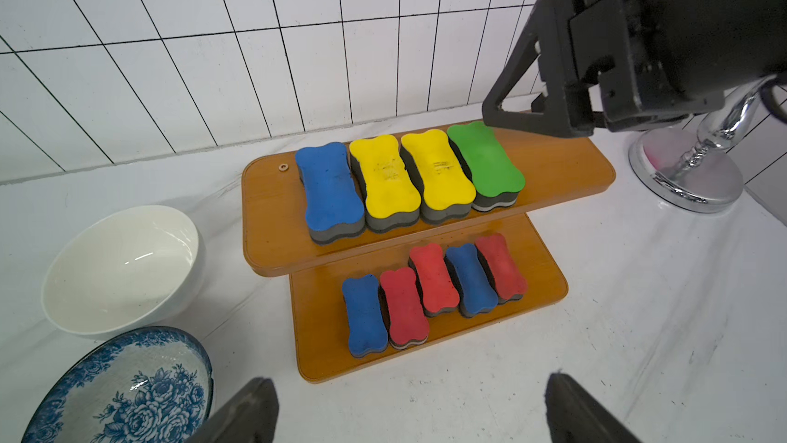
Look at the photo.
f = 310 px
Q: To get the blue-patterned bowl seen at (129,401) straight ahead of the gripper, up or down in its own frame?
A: down
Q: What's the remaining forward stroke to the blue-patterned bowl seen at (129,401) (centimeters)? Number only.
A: 10.1
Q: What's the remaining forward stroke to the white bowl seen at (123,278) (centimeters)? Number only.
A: 18.8
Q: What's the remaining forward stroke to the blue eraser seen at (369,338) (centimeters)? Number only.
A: 14.1
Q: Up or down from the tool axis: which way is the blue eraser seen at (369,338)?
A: down
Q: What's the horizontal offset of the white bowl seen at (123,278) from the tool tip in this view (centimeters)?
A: left by 28.0
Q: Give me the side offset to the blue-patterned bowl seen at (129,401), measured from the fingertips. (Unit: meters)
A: left by 0.227
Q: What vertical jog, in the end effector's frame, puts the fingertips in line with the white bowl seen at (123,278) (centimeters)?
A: down by 10.9
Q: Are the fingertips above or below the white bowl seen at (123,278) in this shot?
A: below
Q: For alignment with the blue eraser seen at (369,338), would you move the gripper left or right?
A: left
